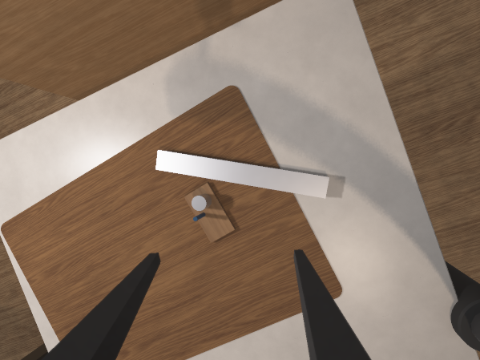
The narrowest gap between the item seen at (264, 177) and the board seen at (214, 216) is 0.9cm.
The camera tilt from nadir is 13°.
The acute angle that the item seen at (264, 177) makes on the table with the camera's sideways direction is 9°.
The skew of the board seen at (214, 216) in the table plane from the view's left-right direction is 59°.
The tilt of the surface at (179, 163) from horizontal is 0°.
